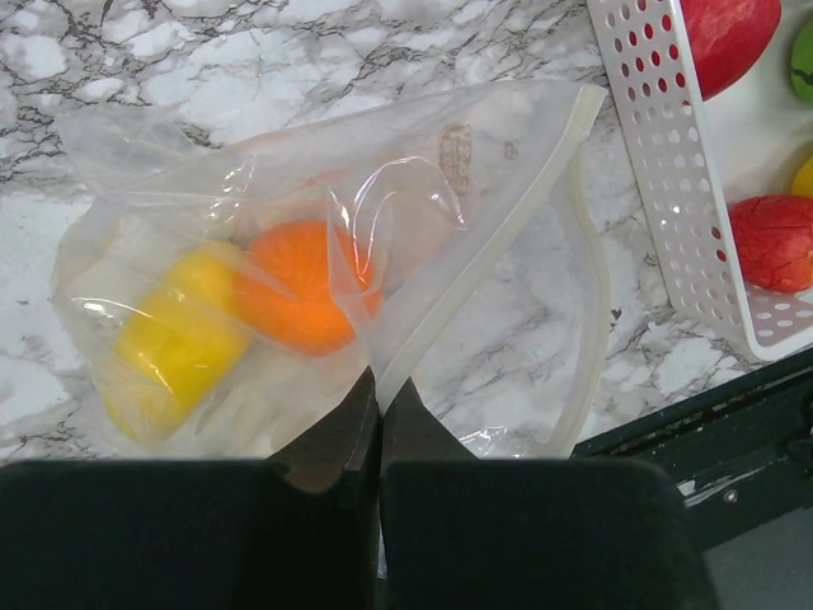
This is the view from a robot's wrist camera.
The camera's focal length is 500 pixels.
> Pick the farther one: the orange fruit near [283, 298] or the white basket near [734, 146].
white basket
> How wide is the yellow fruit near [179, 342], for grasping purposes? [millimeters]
63
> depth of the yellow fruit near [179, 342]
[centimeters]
27.3
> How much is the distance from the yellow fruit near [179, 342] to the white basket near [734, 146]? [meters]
0.392
